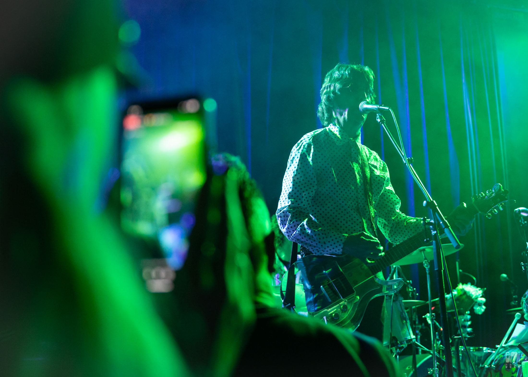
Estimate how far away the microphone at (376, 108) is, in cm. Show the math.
Edges: (359, 108), (390, 108)
True span across the view ~ 15.4 cm
Span in pixels = 390 - 359 = 31 px
Focal length ~ 430 px
Depth = focal length * true span / span in pixels = 430 * 15.4 / 31 = 213.6 cm
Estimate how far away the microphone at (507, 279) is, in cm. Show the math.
Edges: (499, 278), (516, 284)
True span across the view ~ 16.5 cm
Span in pixels = sqrt((516 - 499)**2 + (284 - 278)**2) = 18 px
Depth = focal length * true span / span in pixels = 430 * 16.5 / 18 = 394.2 cm
